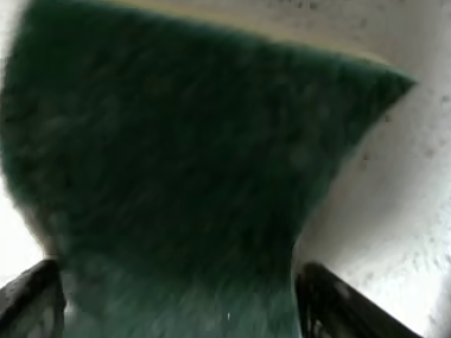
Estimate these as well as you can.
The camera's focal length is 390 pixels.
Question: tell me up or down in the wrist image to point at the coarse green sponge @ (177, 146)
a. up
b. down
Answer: a

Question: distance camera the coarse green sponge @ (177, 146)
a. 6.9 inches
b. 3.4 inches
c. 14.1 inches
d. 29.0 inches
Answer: b

